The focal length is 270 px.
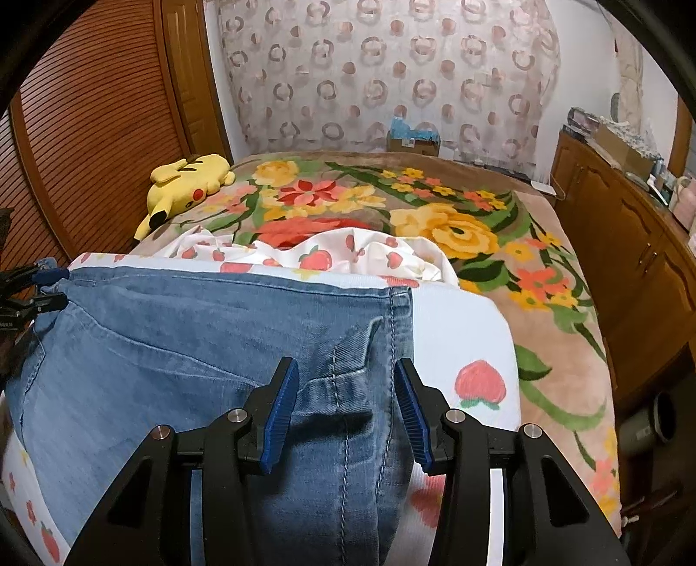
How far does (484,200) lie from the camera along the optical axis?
810 millimetres

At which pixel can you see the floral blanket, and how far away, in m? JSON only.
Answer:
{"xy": [457, 227], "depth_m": 0.704}

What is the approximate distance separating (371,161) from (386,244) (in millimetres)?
655

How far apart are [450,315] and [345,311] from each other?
80mm

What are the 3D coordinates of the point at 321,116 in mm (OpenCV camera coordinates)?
(-168, -1205, 1519)

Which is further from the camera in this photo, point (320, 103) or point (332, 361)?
point (320, 103)

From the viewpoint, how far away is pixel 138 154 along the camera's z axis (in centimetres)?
68.5

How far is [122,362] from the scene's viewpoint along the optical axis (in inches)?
5.54

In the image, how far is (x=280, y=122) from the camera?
5.226ft

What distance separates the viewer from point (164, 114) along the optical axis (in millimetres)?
726

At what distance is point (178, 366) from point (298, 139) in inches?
76.61

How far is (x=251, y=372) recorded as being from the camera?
0.136 meters

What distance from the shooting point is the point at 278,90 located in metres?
1.404

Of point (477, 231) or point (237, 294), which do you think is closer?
point (237, 294)

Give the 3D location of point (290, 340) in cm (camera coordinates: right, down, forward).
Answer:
(-3.2, 2.5, 15.1)

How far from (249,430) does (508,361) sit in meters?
0.168

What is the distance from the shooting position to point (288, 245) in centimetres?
67.1
